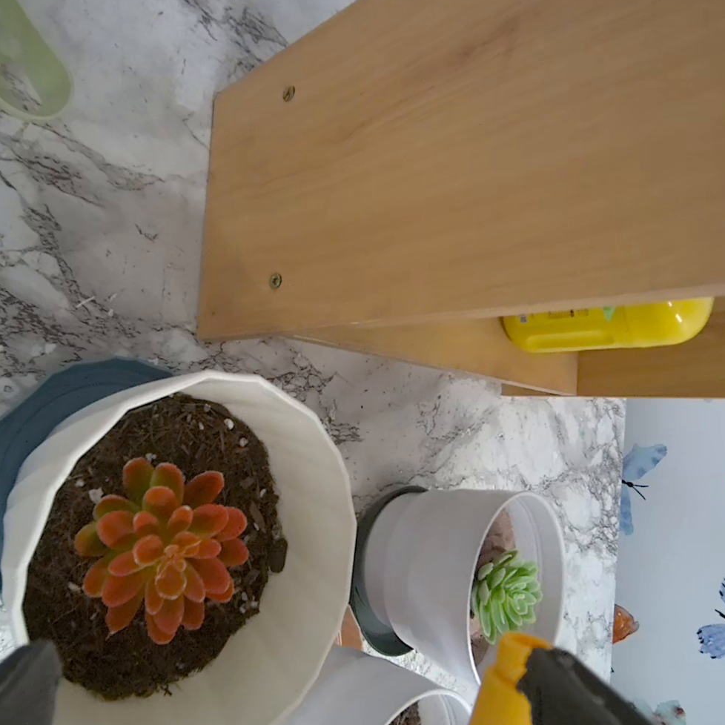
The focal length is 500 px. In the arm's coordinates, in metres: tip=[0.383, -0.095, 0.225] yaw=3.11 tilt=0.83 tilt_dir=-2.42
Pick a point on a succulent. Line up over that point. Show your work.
Succulent: pixel (161, 537)
Going straight down, the gripper lands at: (87, 545)
Offset right in the picture ≈ 0.021 m
Offset up in the picture ≈ 0.004 m
Picture right, in the arm's axes = (cos(yaw), sin(yaw)) = (cos(3.11), sin(3.11)) = (-1.000, 0.032)
Picture up, in the arm's axes = (-sin(yaw), cos(yaw)) = (-0.032, -1.000)
Move = offset right * picture right + offset up * picture up = 0.021 * (-1.000, 0.032) + 0.004 * (-0.032, -1.000) = (-0.021, -0.003) m
Target = tip + move = (0.383, -0.095) + (-0.021, -0.003) = (0.362, -0.098) m
Distance to move = sqrt((-0.021)^2 + (-0.003)^2) = 0.021 m
Lined up before moving (within 0.02 m)? 0.021 >= 0.02, so no
